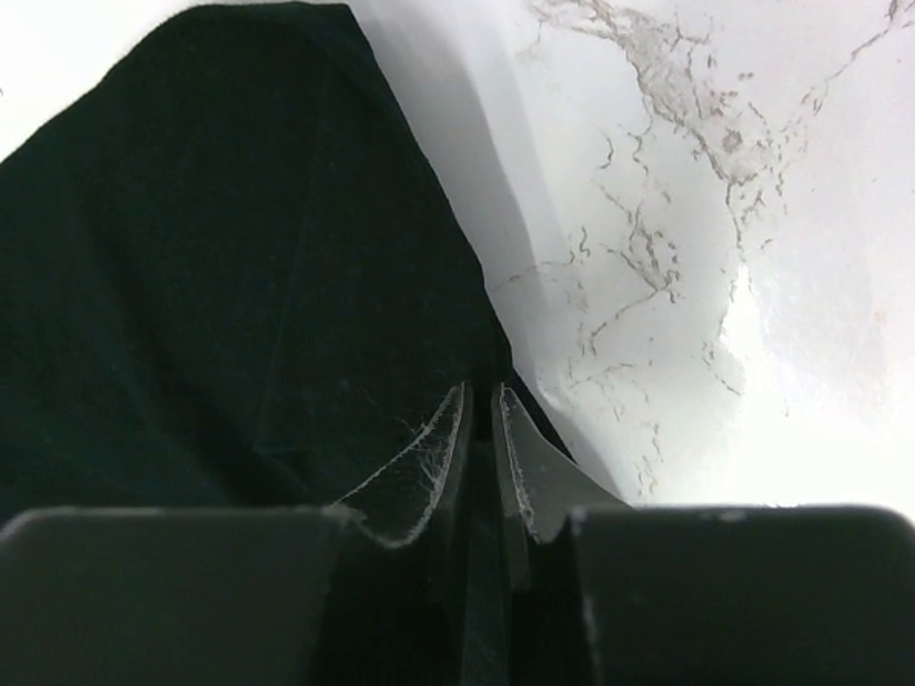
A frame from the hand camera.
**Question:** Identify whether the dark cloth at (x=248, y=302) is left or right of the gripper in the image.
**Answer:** Left

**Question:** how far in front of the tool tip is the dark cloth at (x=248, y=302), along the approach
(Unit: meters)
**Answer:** 0.039 meters

